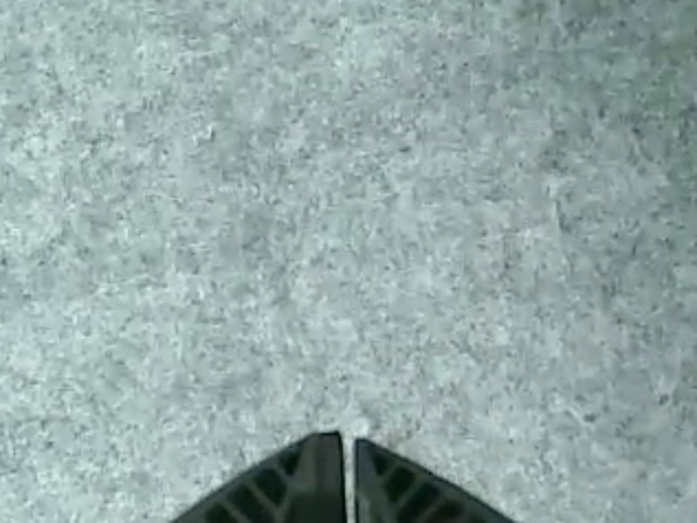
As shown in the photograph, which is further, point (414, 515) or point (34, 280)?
point (34, 280)

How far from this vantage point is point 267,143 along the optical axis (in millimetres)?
254

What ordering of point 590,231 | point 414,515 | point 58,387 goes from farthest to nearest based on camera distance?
1. point 58,387
2. point 590,231
3. point 414,515

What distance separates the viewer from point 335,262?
0.833 feet

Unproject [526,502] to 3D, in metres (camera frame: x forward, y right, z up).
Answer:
(0.253, 0.046, -0.062)

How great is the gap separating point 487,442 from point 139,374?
9.3 cm

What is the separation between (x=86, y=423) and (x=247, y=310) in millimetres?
54

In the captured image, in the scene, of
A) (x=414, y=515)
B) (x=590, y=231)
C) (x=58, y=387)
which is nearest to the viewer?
(x=414, y=515)

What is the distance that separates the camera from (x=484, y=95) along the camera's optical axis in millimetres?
245

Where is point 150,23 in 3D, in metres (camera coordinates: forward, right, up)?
(0.254, -0.049, 0.060)

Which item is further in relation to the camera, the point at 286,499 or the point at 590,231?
the point at 590,231

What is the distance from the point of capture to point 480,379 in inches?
9.91

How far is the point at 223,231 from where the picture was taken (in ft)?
0.843

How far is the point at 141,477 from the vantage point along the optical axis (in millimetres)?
267

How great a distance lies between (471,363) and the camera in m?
0.252

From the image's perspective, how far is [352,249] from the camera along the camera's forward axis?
0.253 m

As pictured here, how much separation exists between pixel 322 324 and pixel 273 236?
0.026 m

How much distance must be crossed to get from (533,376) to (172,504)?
0.334ft

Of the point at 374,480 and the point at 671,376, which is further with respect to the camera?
the point at 671,376

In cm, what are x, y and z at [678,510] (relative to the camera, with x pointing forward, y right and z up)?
(24.8, 8.4, -6.4)

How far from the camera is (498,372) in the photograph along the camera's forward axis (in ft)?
0.823
